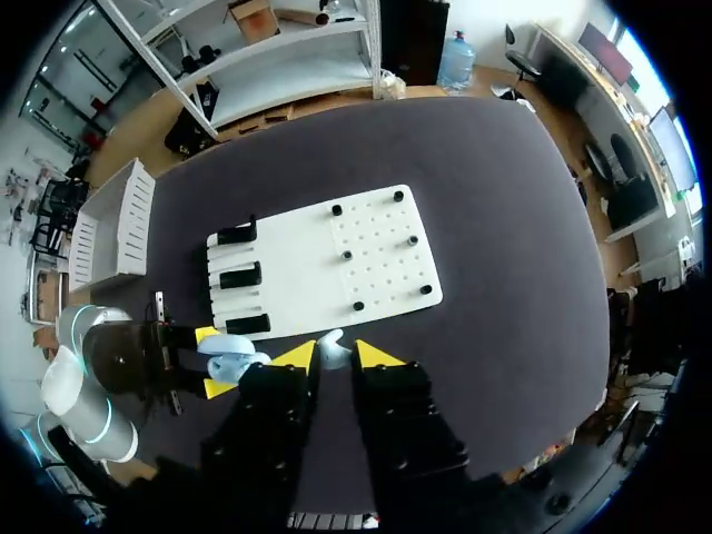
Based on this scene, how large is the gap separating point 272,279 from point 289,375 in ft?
0.715

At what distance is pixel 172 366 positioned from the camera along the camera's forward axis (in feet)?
0.581

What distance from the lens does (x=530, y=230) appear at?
267 mm

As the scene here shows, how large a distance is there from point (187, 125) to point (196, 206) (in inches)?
59.32

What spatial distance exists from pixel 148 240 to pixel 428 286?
0.486 meters

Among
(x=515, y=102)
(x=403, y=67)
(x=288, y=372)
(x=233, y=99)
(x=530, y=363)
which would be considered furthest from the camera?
(x=233, y=99)

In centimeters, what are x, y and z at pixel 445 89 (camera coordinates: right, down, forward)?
(72.5, -119.3, 121.3)

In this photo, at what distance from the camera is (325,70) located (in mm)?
1179

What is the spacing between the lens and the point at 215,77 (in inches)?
46.63

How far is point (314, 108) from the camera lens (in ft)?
4.154

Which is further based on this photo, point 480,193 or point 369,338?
point 480,193

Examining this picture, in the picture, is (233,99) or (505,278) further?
(233,99)

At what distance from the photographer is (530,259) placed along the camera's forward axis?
25.9 centimetres

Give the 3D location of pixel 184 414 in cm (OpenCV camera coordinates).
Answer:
(-26.5, 26.1, 26.2)

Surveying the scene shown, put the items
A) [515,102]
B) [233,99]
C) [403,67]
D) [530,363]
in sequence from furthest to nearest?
[233,99] > [403,67] > [515,102] > [530,363]

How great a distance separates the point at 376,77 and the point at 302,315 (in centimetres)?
142.2

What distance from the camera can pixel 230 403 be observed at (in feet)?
0.865

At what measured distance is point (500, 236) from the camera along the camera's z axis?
0.890 ft

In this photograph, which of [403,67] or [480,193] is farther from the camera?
[403,67]

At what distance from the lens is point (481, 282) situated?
10.37 inches

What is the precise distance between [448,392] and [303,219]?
292 millimetres

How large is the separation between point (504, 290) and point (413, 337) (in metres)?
0.140

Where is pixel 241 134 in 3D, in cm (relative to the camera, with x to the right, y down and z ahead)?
(-66.0, -82.6, 129.1)
